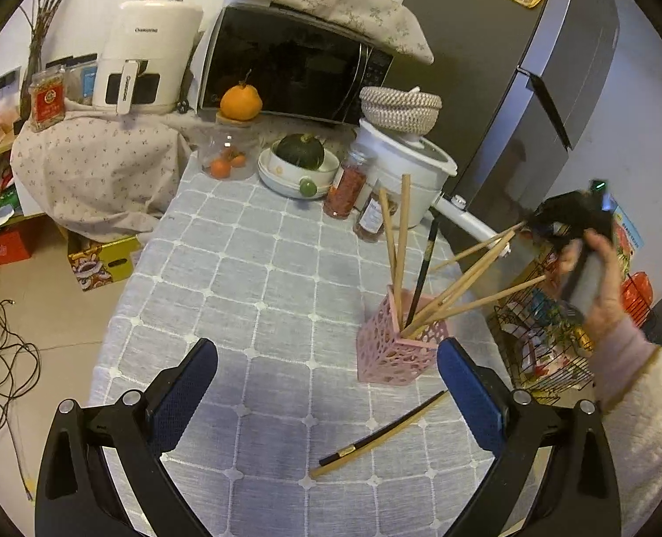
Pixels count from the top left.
**From this vantage point, how far off is the spot at x=490, y=145?**
roughly 562 mm

**Along the viewing direction, how far away is the spot at x=261, y=46?**
roughly 408 mm

**Which lies at a shorter distance from the camera: the spot at x=253, y=124 or the spot at x=210, y=320?**
the spot at x=210, y=320

**Please compare the spot at x=266, y=90 and the spot at x=150, y=405 and say which is nearer to the camera.**
the spot at x=150, y=405

**Compute the depth of the spot at x=435, y=284 in camera coordinates.**
roughly 494 mm

